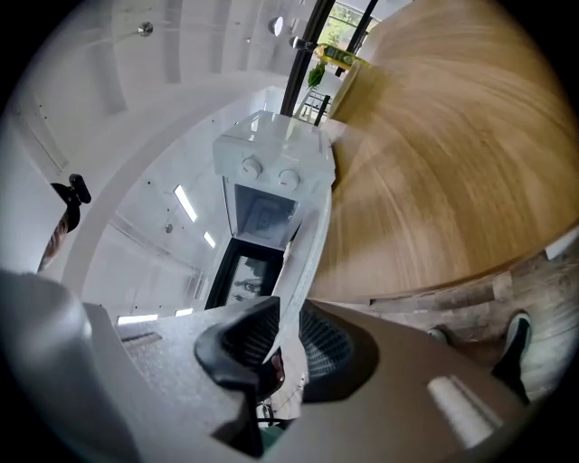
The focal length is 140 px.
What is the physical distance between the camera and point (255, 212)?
64.7 cm

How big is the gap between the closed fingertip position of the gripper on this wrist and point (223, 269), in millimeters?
439

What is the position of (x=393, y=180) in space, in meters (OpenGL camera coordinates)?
(0.110, 0.051, -0.120)

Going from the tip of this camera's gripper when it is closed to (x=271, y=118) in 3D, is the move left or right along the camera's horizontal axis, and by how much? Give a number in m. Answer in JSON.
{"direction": "left", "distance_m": 0.044}

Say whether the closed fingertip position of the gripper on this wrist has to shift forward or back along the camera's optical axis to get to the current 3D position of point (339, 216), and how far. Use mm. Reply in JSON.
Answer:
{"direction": "forward", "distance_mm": 119}

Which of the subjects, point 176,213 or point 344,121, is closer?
point 344,121

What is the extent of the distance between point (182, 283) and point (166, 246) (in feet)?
4.922

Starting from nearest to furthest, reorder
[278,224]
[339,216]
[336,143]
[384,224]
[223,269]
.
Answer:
[384,224]
[339,216]
[336,143]
[223,269]
[278,224]

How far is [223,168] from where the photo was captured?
0.243m

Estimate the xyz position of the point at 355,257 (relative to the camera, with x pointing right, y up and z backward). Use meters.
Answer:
(0.080, -0.036, -0.157)

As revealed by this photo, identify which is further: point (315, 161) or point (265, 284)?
point (265, 284)

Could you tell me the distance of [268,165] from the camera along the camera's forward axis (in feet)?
0.761

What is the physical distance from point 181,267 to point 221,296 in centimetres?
440.3

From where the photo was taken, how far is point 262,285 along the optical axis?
48.9 cm

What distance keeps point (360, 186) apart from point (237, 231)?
0.456 meters

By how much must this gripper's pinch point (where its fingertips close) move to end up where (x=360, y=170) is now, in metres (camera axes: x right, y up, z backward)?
(0.118, 0.145, -0.085)

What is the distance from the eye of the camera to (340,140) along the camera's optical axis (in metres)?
0.307

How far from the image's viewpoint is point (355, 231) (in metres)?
0.171

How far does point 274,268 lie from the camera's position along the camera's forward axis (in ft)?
1.748

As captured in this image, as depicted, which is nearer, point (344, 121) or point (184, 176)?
point (344, 121)

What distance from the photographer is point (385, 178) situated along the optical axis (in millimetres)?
133

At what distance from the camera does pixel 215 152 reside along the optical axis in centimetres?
21.2

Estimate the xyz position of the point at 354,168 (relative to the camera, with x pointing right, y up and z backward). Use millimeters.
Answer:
(111, 104, -212)

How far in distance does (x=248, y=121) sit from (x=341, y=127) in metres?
0.256

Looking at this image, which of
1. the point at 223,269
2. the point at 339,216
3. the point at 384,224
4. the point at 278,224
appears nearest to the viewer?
the point at 384,224

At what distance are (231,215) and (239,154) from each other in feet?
0.838

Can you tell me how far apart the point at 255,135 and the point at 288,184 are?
0.123 m
